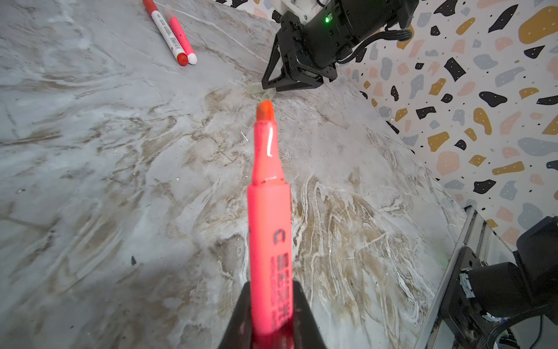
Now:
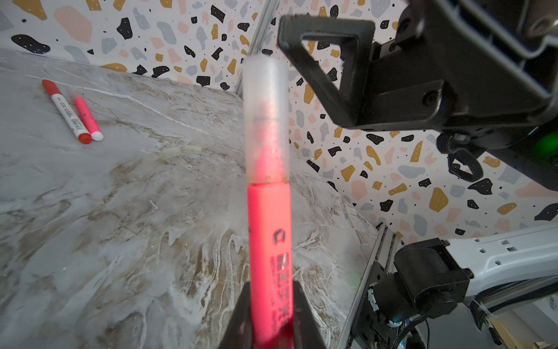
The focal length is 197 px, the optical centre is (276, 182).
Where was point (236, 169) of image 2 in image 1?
[317, 116]
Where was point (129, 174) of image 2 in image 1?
[221, 102]
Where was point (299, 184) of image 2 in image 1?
[380, 144]
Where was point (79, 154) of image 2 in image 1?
[179, 75]
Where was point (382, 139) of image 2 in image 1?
[504, 99]
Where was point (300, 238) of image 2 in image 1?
[383, 202]
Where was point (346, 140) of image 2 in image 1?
[446, 98]
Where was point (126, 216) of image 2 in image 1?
[222, 142]
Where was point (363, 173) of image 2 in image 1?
[460, 143]
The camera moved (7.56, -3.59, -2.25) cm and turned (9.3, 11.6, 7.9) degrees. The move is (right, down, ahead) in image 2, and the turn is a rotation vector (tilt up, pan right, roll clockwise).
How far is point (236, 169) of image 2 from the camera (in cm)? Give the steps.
Same point in image 1: (317, 116)
Lens distortion: small
Without the rotation = (317, 116) rotated by (-9.3, -11.6, -7.9) degrees = (269, 149)
Shift in x = 269 - 236 = 33 px
Pixels from centre = 269 - 276 = -7 px
Depth = (focal length * move right - pixels from centre * move ahead) / shift = (197 * 7.56 - (-7) * (-2.25)) / 33 = (1489.32 - 15.75) / 33 = 1473.57 / 33 = 44.7 cm
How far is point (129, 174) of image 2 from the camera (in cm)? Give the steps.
Same point in image 1: (221, 102)
Lens distortion: small
Without the rotation = (221, 102) rotated by (-9.3, -11.6, -7.9) degrees = (170, 143)
Shift in x = 170 - 129 = 41 px
Pixels from centre = 170 - 276 = -106 px
Depth = (focal length * move right - pixels from centre * move ahead) / shift = (197 * 7.56 - (-106) * (-2.25)) / 41 = (1489.32 - 238.5) / 41 = 1250.82 / 41 = 30.5 cm
